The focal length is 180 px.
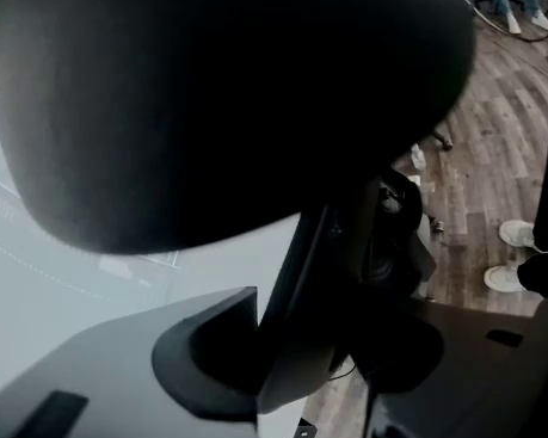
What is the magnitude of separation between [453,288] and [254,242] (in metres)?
0.97

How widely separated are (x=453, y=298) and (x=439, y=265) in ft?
0.60

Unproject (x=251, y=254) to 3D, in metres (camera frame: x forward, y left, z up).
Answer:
(0.730, 0.093, -0.145)

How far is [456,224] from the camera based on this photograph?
0.66 meters

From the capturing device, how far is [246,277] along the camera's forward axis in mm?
696

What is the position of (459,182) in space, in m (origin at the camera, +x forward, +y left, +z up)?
(0.686, -1.033, 0.194)

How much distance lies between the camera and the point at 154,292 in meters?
0.58

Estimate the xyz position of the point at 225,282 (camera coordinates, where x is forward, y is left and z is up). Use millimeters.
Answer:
(682, 191, -244)

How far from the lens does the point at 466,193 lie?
0.65 m

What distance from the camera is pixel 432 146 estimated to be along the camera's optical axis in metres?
0.84

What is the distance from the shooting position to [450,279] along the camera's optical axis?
61.6 cm

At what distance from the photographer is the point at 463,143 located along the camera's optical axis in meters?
0.69

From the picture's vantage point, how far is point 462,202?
65.4 centimetres

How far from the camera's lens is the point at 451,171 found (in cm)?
72.5
